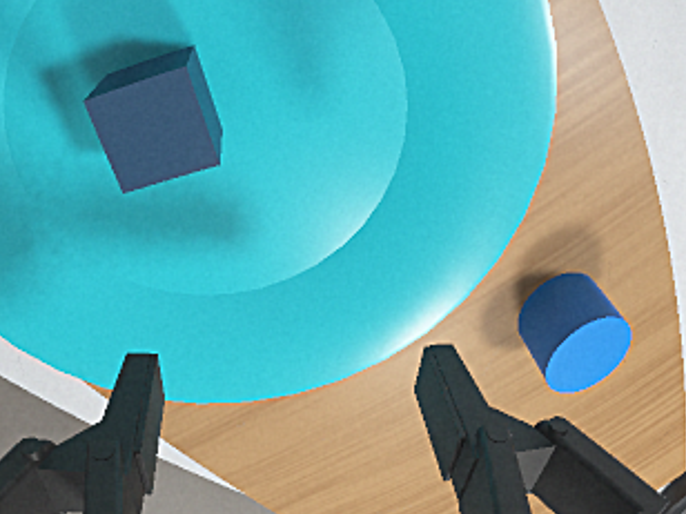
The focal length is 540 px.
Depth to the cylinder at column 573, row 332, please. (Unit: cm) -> around 19.7 centimeters
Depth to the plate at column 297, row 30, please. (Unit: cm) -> around 14.6 centimeters
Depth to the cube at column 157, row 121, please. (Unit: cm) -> around 12.6 centimeters
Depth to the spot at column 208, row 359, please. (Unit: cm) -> around 19.9 centimeters
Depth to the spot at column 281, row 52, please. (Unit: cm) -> around 14.9 centimeters
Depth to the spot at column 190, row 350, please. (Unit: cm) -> around 19.6 centimeters
